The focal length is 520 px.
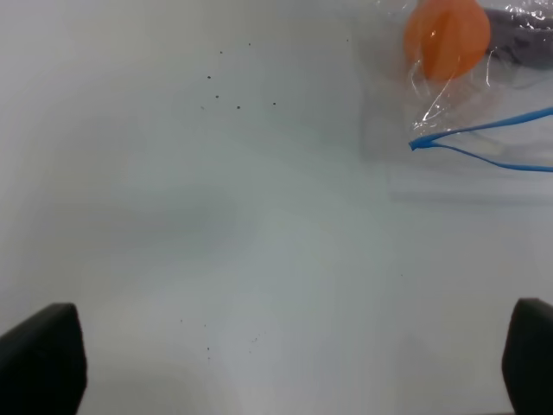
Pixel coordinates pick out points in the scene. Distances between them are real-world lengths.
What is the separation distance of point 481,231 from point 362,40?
17.2 centimetres

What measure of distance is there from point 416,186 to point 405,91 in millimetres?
76

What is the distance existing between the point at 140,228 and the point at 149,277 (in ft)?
0.117

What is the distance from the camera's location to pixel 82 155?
0.385 metres

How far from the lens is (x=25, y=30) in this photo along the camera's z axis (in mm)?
404

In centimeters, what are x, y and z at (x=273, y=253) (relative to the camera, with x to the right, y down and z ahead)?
(-0.2, 3.5, 37.6)

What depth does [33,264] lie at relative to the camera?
368 millimetres

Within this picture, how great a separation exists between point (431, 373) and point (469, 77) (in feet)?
0.735

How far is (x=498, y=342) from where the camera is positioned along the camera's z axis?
14.58 inches

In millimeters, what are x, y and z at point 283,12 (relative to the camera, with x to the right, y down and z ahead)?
(6, -151, 417)

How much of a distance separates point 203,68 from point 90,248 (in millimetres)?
158

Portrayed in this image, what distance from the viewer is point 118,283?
1.206 feet

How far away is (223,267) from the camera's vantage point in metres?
0.373

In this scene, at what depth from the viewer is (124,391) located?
35.3 cm

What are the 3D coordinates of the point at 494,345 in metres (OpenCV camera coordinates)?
(0.152, 0.098, 0.370)

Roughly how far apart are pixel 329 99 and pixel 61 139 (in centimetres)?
20.1

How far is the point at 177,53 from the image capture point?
0.406 m

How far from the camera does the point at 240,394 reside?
35.5 cm
